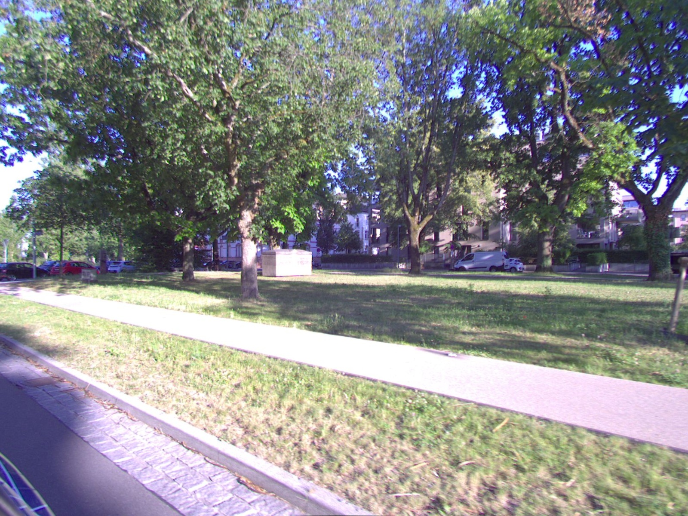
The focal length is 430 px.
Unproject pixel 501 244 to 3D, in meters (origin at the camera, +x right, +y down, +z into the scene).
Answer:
(19.43, -1.63, 52.90)

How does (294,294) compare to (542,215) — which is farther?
(542,215)

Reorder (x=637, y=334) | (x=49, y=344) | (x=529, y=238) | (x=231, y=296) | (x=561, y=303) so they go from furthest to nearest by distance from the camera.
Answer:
(x=529, y=238) → (x=231, y=296) → (x=561, y=303) → (x=49, y=344) → (x=637, y=334)

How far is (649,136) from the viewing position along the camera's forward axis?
251 inches

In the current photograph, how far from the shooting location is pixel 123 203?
1927cm

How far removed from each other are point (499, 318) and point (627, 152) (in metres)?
12.8

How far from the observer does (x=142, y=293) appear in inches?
608

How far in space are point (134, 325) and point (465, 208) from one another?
43.4 meters

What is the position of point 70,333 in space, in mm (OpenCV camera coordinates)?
(-5240, 1418, 8248)

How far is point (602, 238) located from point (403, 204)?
111 ft

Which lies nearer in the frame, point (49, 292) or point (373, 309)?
point (373, 309)

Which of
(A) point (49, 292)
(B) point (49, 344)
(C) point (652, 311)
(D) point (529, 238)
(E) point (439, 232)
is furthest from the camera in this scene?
(E) point (439, 232)

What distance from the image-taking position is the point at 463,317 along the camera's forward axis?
26.4 ft

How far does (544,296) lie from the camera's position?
12.6m

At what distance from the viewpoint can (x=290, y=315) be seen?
31.1ft

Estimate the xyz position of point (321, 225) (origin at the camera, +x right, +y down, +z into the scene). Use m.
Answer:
(-3.66, -5.25, 70.12)

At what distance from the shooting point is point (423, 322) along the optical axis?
794cm

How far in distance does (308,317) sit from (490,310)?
12.5ft

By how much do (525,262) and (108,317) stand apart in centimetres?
4714

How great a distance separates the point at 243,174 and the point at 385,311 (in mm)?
6209

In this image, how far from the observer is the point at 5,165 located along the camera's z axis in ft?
60.9

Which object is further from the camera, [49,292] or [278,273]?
[278,273]

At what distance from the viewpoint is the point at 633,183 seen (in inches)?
754
